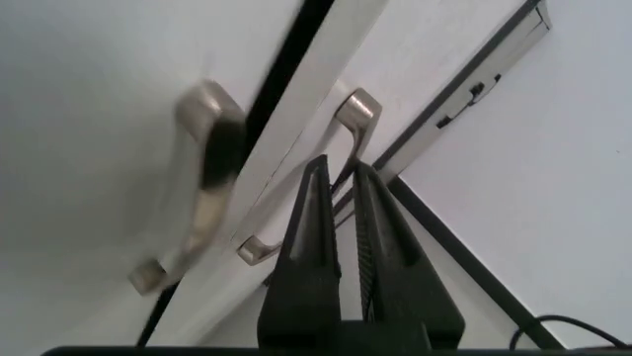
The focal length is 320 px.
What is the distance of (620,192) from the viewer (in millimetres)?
612

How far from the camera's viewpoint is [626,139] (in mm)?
579
